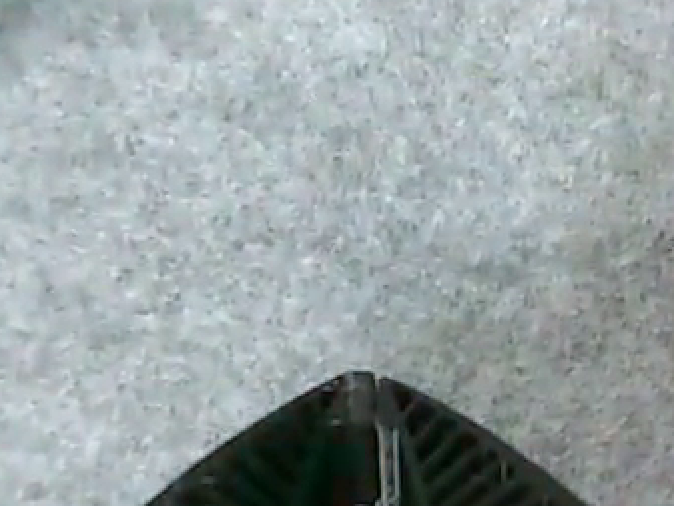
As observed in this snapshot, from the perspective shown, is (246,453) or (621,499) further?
(621,499)

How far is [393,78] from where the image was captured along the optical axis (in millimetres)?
149

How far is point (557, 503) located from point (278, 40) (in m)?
0.087

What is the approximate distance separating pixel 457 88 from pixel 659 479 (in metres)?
0.073

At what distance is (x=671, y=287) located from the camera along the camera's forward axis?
5.85 inches

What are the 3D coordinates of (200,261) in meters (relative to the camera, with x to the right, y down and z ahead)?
(-0.022, 0.001, 0.147)

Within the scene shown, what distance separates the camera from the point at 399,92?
0.149m

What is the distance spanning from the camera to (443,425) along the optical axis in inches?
4.60

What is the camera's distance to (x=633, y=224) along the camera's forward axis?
5.86 inches

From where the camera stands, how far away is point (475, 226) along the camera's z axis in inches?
5.84

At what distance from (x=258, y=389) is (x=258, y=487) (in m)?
0.041

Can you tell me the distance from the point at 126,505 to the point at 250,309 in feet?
0.117

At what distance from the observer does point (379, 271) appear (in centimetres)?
14.8

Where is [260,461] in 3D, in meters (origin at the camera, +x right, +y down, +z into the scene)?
(-0.009, 0.025, 0.111)

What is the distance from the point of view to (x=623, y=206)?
0.489 feet

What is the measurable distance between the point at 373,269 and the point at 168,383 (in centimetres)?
3.7

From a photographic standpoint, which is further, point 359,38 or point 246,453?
point 359,38

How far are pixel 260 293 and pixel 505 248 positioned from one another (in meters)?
0.041

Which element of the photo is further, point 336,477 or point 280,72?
point 280,72

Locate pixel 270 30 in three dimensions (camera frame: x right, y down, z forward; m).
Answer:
(-0.011, -0.036, 0.150)

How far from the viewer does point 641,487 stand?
0.482 ft
